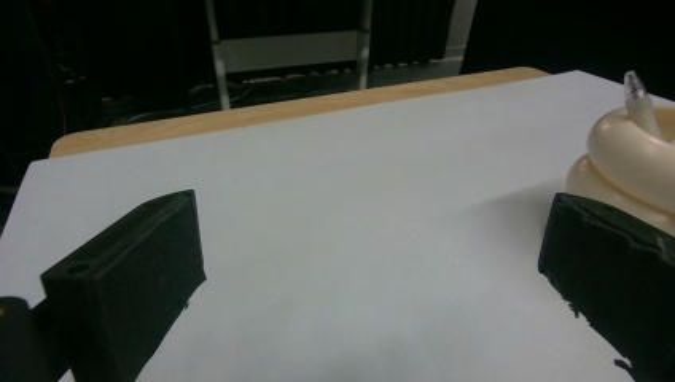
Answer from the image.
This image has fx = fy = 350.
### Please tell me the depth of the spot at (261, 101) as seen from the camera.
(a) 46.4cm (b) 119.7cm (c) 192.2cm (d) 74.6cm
(c)

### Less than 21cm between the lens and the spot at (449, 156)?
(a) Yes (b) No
(b)

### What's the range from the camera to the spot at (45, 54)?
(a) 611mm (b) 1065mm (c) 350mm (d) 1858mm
(b)

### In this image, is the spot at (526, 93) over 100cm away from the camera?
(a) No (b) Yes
(a)

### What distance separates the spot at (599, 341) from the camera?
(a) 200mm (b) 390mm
(a)

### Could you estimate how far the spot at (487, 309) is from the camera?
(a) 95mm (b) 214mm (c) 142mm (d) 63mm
(b)

